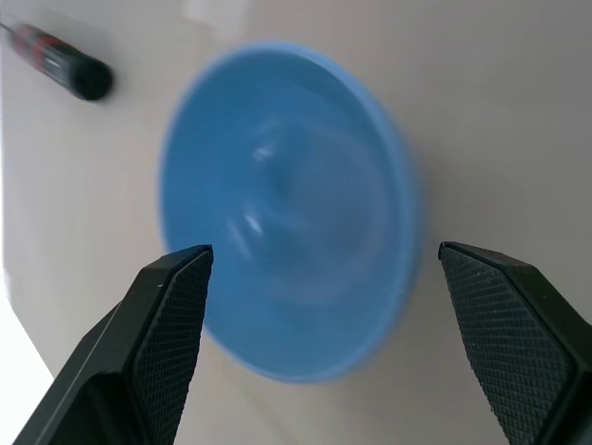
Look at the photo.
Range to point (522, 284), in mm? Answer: Approximately 72 mm.
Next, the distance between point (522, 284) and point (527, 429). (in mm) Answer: Approximately 26 mm.
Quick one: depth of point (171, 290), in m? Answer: Approximately 0.072 m.
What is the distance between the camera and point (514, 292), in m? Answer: Approximately 0.072 m.
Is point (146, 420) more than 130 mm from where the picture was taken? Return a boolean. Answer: False
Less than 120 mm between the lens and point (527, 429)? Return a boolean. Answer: True
